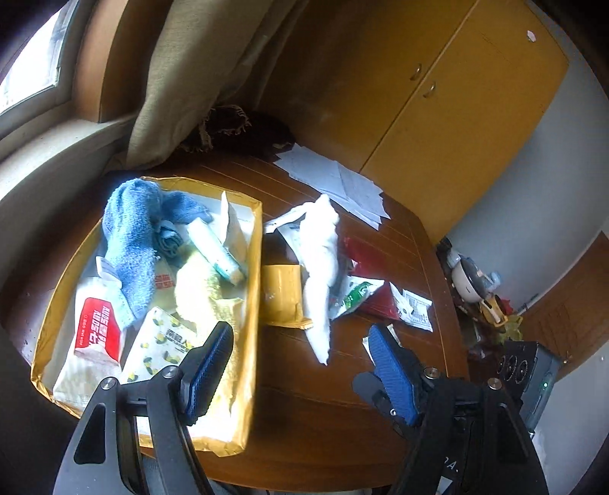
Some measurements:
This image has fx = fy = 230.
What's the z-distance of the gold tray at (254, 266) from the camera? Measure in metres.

0.242m

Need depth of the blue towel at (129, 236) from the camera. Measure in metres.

0.169m

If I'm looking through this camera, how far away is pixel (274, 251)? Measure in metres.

0.333m

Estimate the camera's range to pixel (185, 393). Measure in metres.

0.061m

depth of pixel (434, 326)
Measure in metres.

0.400m

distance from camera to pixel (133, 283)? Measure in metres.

0.166m

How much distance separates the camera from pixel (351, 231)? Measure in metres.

0.471m

